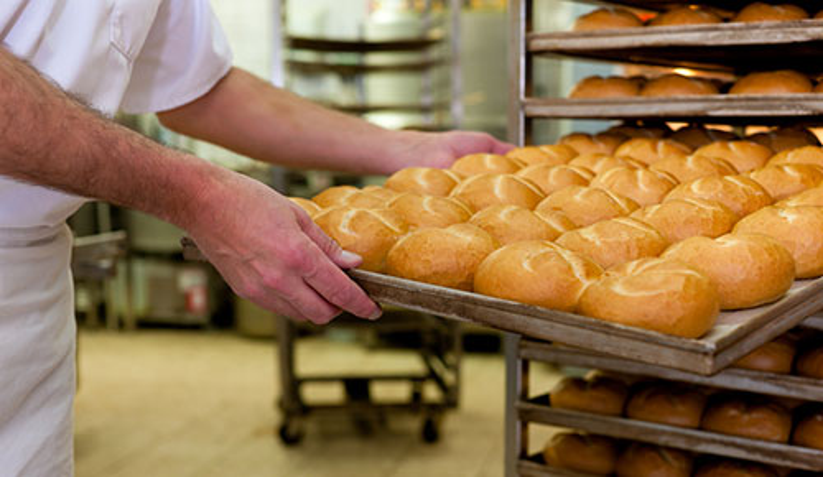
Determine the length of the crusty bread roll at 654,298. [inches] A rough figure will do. About 4 inches.
